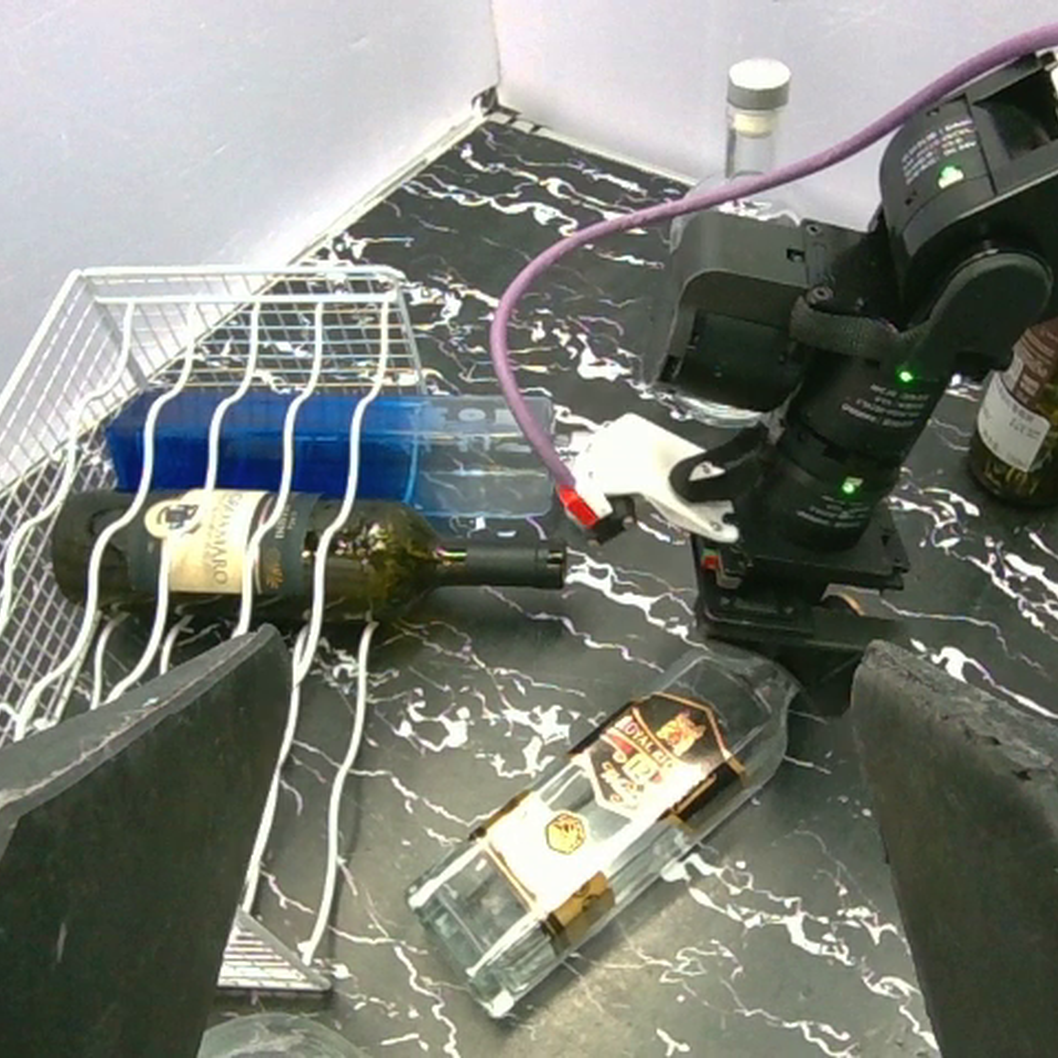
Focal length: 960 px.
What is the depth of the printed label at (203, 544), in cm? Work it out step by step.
Actual size ≈ 6.0 cm
Edge pixels: (202, 592), (206, 489)
Size in pixels = √((206 - 202)² + (592 - 489)²) = 103 px
Depth = focal length × actual size / size in pixels = 960 × 6.0 / 103 = 55.9 cm
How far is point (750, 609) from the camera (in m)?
0.416
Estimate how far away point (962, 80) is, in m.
0.327
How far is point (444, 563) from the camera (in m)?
0.552
